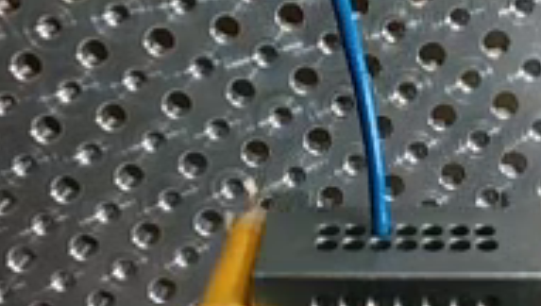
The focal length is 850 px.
Depth to the surface at (346, 111), please. In cm, please. -> The surface at (346, 111) sits about 26.7 cm away.
What's the range from the camera to the surface at (508, 94) (cm)? -> Somewhere near 26.1 cm.
What distance is there between the surface at (508, 94) and the surface at (143, 208) (cm)? -> Best guess: 12.1 cm.
Give me the depth of the surface at (143, 208). In cm, please. -> Maybe 28.1 cm.
What is the Euclidean distance between the surface at (106, 66) and the surface at (310, 94) (cm)? -> Approximately 6.2 cm.
Give me the depth of the surface at (106, 66). In cm, please. -> I'd estimate 26.7 cm.
How far off is the surface at (140, 83) from whoever took this picture (cm)? -> Close to 26.9 cm.
Given 10 cm, is the surface at (26, 117) nearer the camera than that? (Y/N) -> N.
